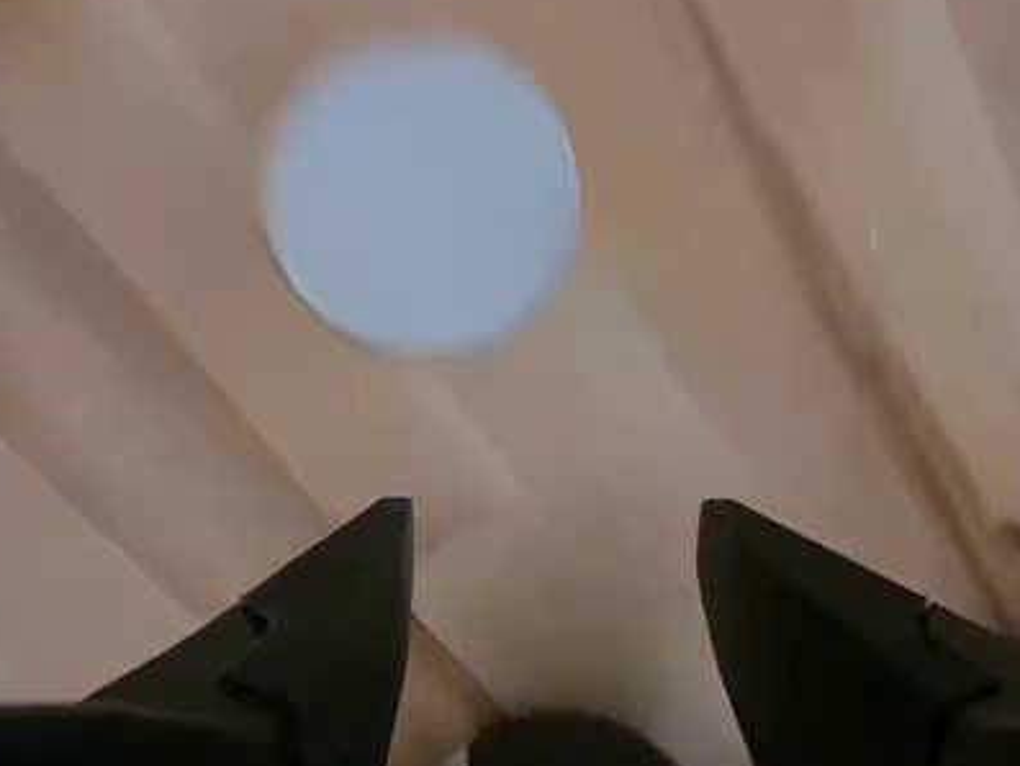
What would you say the width of the round white cap seen at (420, 194) is, in inches?
about 1.7 inches
Work out how far the round white cap seen at (420, 194) is from the camera's viewpoint. (Unit: inches)
about 4.6 inches
